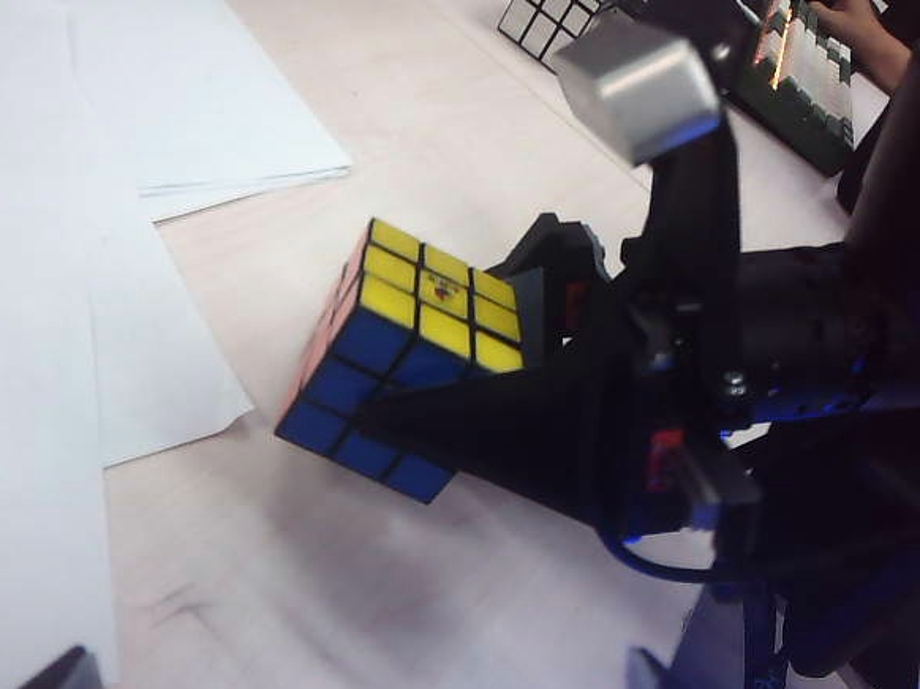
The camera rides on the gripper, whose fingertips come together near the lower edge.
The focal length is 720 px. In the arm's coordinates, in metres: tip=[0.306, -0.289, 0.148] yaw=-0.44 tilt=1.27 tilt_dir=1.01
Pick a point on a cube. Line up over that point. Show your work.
Cube: pixel (381, 343)
Where the gripper would land: below the image
Offset right in the image ~ 0.014 m
Offset up in the image ~ 0.107 m
Image right, in the arm's axes = (cos(yaw), sin(yaw)) = (cos(-0.44), sin(-0.44)) = (0.905, -0.426)
Image up, in the arm's axes = (-sin(yaw), cos(yaw)) = (0.426, 0.905)
Move = offset right * image right + offset up * image up = 0.014 * (0.905, -0.426) + 0.107 * (0.426, 0.905) = (0.058, 0.091) m
Goal = tip + move = (0.306, -0.289) + (0.058, 0.091) = (0.364, -0.198) m
Length of the move = sqrt(0.058**2 + 0.091**2) = 0.108 m
Already lined up (within 0.02 m)? 0.108 >= 0.02, so no
